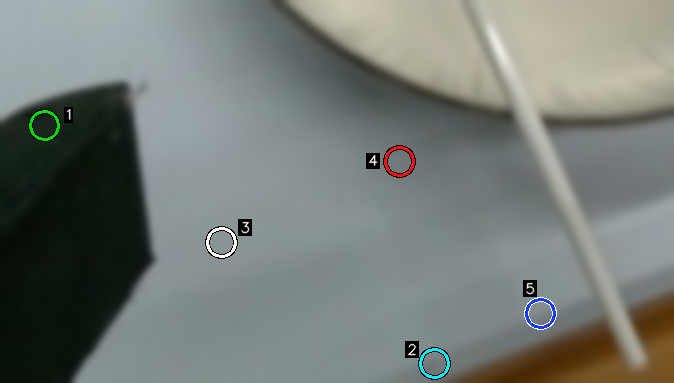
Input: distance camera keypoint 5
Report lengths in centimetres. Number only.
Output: 17.9
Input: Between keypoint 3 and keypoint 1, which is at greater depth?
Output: keypoint 3
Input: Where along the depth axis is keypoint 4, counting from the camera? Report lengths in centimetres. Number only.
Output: 18.9
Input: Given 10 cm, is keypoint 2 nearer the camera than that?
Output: No.
